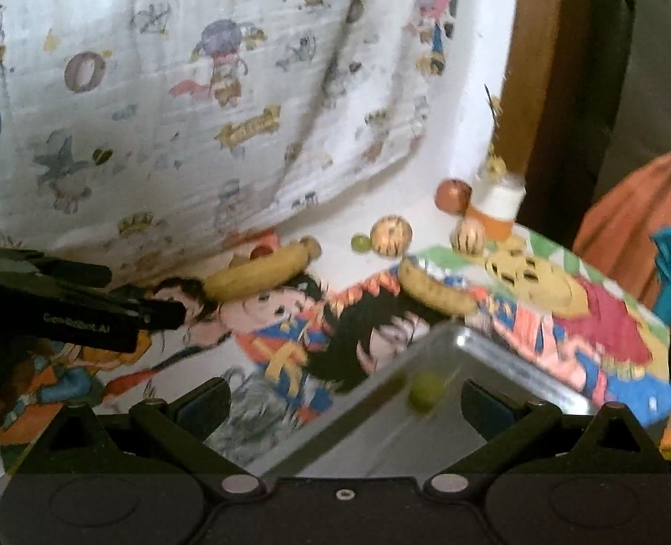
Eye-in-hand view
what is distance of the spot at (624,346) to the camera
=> The spot at (624,346) sits about 12.8 in away.
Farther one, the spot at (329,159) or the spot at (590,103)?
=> The spot at (590,103), it's more distant.
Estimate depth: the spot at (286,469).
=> Roughly 8.0 in from the viewpoint.
